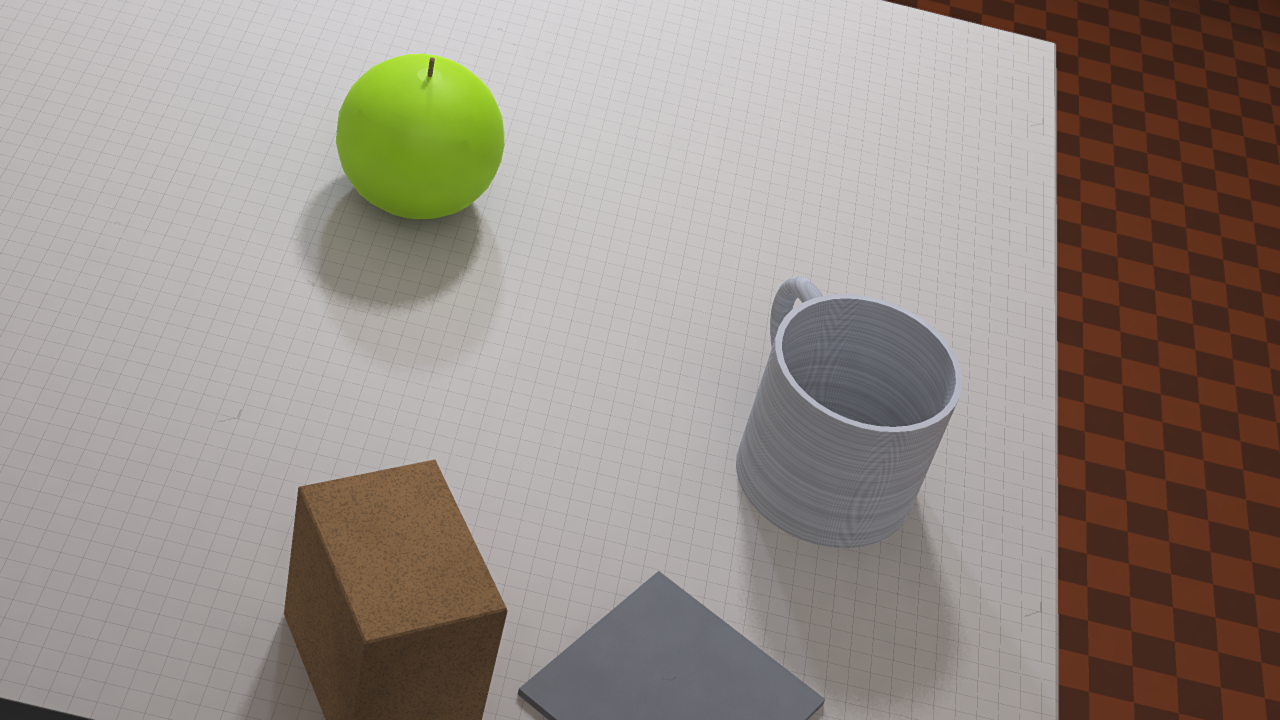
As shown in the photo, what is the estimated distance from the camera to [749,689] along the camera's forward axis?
2.856 feet

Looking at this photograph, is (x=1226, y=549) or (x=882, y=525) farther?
(x=1226, y=549)

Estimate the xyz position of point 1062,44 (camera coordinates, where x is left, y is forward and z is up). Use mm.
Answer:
(-491, 2406, 367)

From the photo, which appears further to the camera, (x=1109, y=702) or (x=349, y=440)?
(x=1109, y=702)

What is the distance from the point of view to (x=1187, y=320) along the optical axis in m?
2.09

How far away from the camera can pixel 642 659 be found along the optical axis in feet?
2.86

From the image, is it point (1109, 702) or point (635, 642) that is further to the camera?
point (1109, 702)

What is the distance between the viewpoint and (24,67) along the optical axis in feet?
3.51

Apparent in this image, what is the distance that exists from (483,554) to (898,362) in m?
0.21

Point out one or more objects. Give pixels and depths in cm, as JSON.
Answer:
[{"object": "box", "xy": [392, 598], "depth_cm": 77.0}, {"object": "tile", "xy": [666, 668], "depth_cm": 87.0}]

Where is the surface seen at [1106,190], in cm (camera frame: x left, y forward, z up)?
(-50.1, 222.1, 18.2)

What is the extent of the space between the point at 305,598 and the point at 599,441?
19.0cm

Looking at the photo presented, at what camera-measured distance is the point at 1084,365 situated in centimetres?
201.3

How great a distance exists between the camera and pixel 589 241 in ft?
3.47

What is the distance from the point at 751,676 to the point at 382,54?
440mm

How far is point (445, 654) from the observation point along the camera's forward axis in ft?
2.56

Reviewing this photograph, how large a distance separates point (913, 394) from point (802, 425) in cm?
8.5

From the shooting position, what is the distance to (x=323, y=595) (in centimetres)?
79.5
